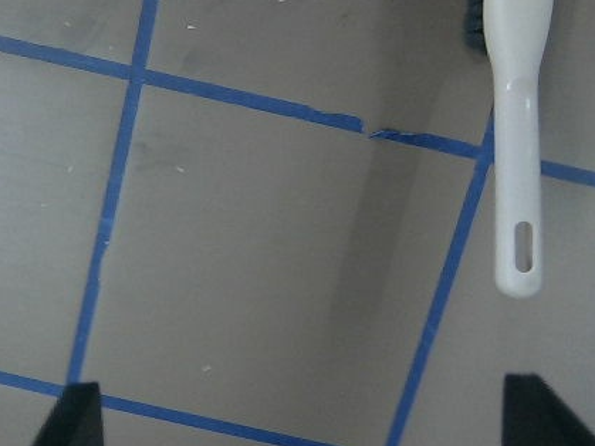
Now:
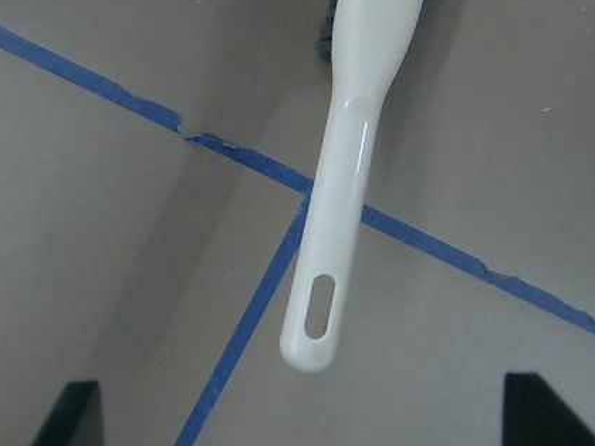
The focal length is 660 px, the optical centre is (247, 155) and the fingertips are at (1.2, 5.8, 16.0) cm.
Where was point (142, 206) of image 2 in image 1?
[345, 197]
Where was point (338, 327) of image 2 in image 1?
[541, 259]
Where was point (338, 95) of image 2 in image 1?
[500, 79]
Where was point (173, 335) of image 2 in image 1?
[390, 294]
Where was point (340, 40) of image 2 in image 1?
[492, 34]
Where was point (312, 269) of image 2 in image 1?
[511, 219]
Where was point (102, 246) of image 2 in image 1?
[320, 235]
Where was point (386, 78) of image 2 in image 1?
[537, 57]
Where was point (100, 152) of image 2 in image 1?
[304, 162]
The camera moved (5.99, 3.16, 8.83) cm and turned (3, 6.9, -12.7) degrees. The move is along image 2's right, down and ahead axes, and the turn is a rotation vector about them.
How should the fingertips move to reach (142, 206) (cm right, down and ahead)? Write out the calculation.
Match in image 1: (345, 197)
Lens distortion: small
With the camera's turn undone = (345, 197) rotated by (-3, -6.9, 12.7) degrees = (250, 243)
Parallax in x = 250 - 142 = 108 px
Pixels from centre = 250 - 247 = 3 px
Depth = (focal length * move right - pixels from centre * move ahead) / parallax = (660 * 5.99 - 3 * 8.83) / 108 = (3953.4 - 26.49) / 108 = 3926.91 / 108 = 36.4 cm
Right of the camera = (x - centre x) * depth / focal length = (142 - 247) * 36.4 / 660 = -5.8 cm
Down from the camera = (y - centre y) * depth / focal length = (206 - 155) * 36.4 / 660 = 2.8 cm
Offset = (right, down, depth) - fingertips = (-5.8, 2.8, 36.4) - (1.2, 5.8, 16.0) = (-7.0, -3.0, 20.4) cm
Between the fingers? no
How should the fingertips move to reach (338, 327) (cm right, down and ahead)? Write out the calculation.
Match in image 1: (541, 259)
Lens distortion: small
With the camera's turn undone = (541, 259) rotated by (-3, -6.9, 12.7) degrees = (421, 341)
Parallax in x = 421 - 338 = 83 px
Pixels from centre = 421 - 247 = 174 px
Depth = (focal length * move right - pixels from centre * move ahead) / parallax = (660 * 5.99 - 174 * 8.83) / 83 = (3953.4 - 1536.42) / 83 = 2416.98 / 83 = 29.1 cm
Right of the camera = (x - centre x) * depth / focal length = (338 - 247) * 29.1 / 660 = 4.0 cm
Down from the camera = (y - centre y) * depth / focal length = (327 - 155) * 29.1 / 660 = 7.6 cm
Offset = (right, down, depth) - fingertips = (4.0, 7.6, 29.1) - (1.2, 5.8, 16.0) = (2.8, 1.8, 13.1) cm
Between the fingers? no
